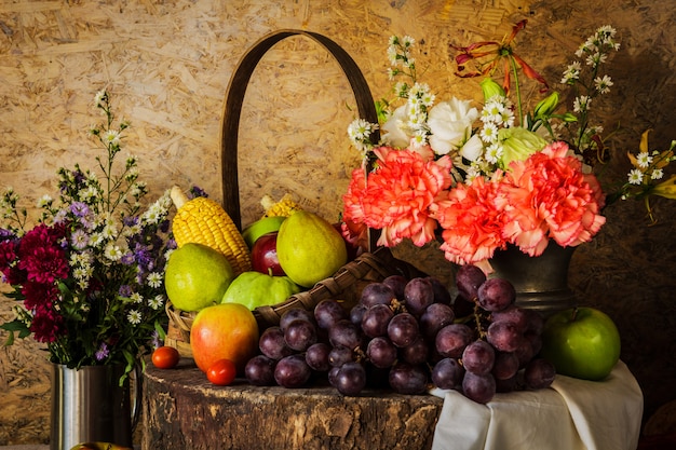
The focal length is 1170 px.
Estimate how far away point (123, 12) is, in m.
1.460
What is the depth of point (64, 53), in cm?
146.1
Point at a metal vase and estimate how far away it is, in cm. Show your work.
Location: (538, 277)
Endpoints: (495, 254), (576, 299)
Span in pixels = sqrt((576 - 495)^2 + (299 - 254)^2) = 93 px
Physical span ≈ 9.1 cm
Distance = focal length * physical span / span in pixels = 1170 * 9.1 / 93 = 114.5 cm
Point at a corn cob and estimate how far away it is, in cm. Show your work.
Location: (208, 229)
Endpoints: (171, 196), (251, 263)
Span in pixels = sqrt((251 - 171)^2 + (263 - 196)^2) = 104 px
Physical span ≈ 11.2 cm
Distance = focal length * physical span / span in pixels = 1170 * 11.2 / 104 = 126.0 cm
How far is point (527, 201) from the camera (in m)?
1.068
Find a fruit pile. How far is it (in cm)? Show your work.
Location: (409, 341)
Endpoints: (260, 348), (541, 332)
Span in pixels = sqrt((541 - 260)^2 + (348 - 332)^2) = 281 px
Physical span ≈ 24.9 cm
Distance = focal length * physical span / span in pixels = 1170 * 24.9 / 281 = 103.7 cm
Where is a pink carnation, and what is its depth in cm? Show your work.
Location: (550, 201)
Endpoints: (505, 221), (596, 180)
Span in pixels = sqrt((596 - 505)^2 + (221 - 180)^2) = 100 px
Physical span ≈ 9.1 cm
Distance = focal length * physical span / span in pixels = 1170 * 9.1 / 100 = 106.5 cm
